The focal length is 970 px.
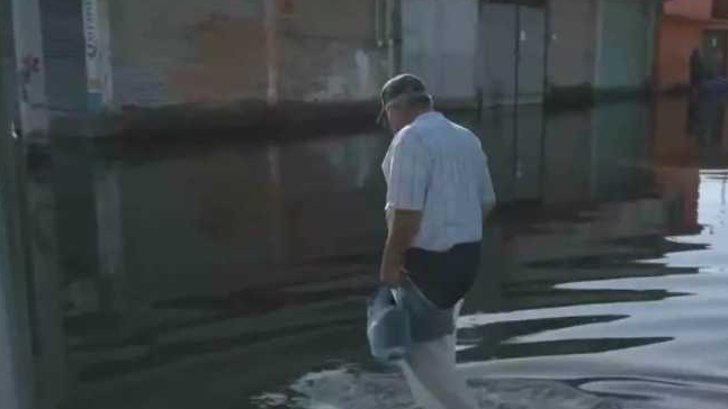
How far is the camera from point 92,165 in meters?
14.8

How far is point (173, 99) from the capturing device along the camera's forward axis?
19.8m

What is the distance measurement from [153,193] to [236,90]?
936cm

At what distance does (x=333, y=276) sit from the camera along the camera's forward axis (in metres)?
8.04

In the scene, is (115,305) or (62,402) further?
(115,305)

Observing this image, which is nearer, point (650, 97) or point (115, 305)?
point (115, 305)

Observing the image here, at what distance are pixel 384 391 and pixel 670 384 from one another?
1613mm

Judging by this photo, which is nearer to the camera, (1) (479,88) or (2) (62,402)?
(2) (62,402)

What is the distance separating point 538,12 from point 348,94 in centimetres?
1038

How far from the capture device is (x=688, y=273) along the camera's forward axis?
26.6 feet

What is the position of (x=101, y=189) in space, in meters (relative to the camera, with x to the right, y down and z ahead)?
(-3.37, -0.20, 12.43)

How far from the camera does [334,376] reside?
556 cm

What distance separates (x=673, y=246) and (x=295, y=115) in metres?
14.4

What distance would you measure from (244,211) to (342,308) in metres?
4.11

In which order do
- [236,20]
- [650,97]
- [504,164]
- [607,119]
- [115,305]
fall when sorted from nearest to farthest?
[115,305] → [504,164] → [236,20] → [607,119] → [650,97]

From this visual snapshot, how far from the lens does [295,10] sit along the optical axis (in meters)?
22.3

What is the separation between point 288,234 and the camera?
9741mm

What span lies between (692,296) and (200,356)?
379 cm

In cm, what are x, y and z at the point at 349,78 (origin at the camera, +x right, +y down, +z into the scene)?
(-37, -316, 2422)

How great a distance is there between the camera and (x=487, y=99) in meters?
29.4

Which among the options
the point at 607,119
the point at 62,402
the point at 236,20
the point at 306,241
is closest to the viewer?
the point at 62,402

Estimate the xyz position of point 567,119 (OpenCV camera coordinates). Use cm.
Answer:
(584, -243, 2787)

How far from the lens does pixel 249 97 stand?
2146cm
